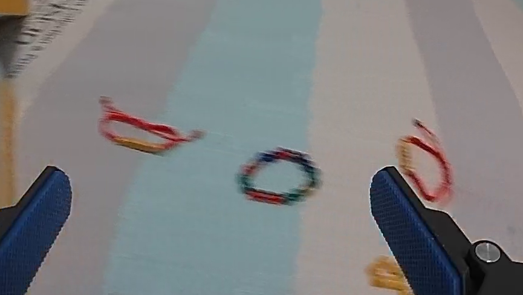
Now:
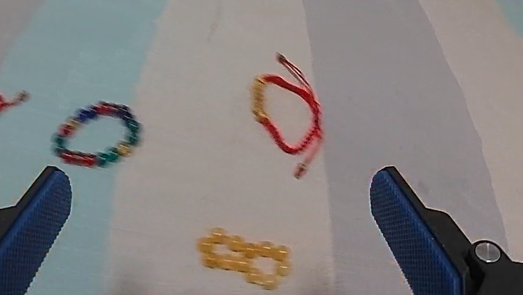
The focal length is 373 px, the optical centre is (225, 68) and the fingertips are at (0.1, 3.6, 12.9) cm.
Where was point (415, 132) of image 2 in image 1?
[508, 189]
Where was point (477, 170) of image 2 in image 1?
out of view
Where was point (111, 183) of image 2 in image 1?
[297, 219]
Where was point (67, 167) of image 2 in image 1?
[254, 203]
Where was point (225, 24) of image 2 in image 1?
[370, 87]
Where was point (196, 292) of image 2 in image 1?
out of view
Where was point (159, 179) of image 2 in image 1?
[336, 217]
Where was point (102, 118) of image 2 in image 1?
[281, 162]
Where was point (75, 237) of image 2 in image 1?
[267, 263]
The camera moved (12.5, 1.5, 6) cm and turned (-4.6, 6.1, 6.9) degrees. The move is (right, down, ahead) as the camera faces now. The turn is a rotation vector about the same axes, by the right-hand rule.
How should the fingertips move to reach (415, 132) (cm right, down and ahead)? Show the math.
Same point in image 1: (508, 189)
Lens distortion: too large to triangulate
Depth by eye ≈ 28.1 cm
Right of the camera ≈ 15.9 cm
Down from the camera ≈ 5.3 cm
Offset = (right, down, depth) - fingertips = (15.9, 5.3, 28.1) - (0.1, 3.6, 12.9) = (15.8, 1.7, 15.2) cm
Would closing now pinch that exact spot? no
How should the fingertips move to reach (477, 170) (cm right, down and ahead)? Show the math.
Same point in image 1: out of view, so can't triangulate
Depth by eye ≈ 25.2 cm
Right of the camera ≈ 21.1 cm
Down from the camera ≈ 8.5 cm
Offset = (right, down, depth) - fingertips = (21.1, 8.5, 25.2) - (0.1, 3.6, 12.9) = (21.0, 4.9, 12.3) cm
Would closing now pinch that exact spot? no
